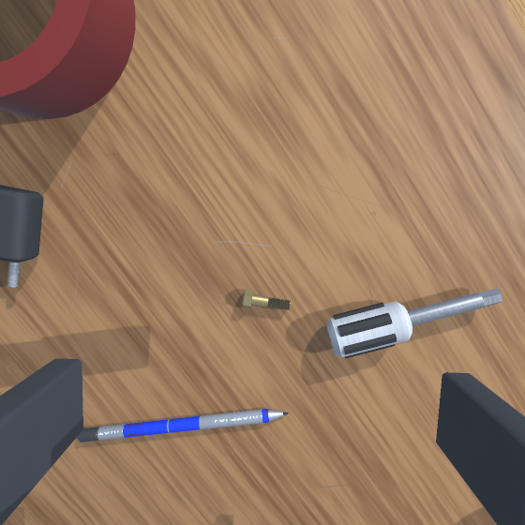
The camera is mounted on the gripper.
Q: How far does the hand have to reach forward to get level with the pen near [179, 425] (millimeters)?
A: approximately 103 mm
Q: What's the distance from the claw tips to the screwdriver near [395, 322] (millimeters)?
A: approximately 107 mm
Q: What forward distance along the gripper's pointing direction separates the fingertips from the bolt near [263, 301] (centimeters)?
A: approximately 10 cm
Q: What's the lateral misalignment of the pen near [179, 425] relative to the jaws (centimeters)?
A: 5 cm to the left
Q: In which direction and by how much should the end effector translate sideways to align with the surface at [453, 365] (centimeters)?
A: 11 cm to the right
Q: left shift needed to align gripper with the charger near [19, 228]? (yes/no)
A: yes
